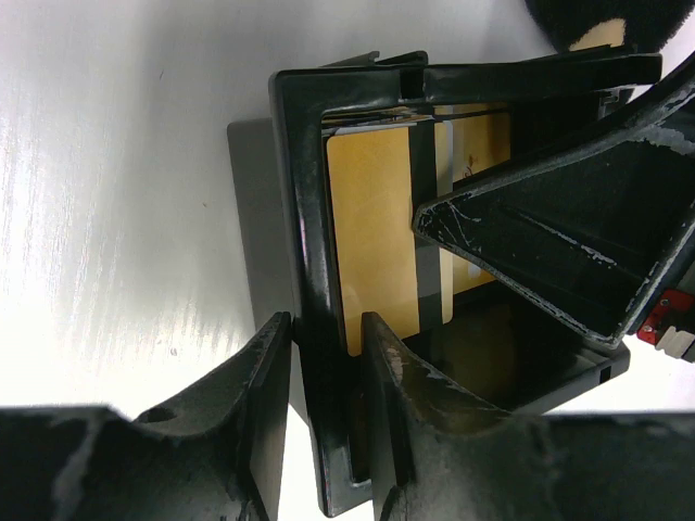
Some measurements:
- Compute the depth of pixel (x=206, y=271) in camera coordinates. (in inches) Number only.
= 7.0
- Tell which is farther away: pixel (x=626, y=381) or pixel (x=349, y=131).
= pixel (x=626, y=381)
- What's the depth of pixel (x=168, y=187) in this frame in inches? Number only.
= 6.5
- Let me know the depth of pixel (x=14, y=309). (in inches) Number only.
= 5.9
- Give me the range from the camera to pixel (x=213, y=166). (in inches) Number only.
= 6.7
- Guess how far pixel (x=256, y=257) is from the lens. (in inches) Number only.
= 7.4
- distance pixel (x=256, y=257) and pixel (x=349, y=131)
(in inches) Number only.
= 2.6
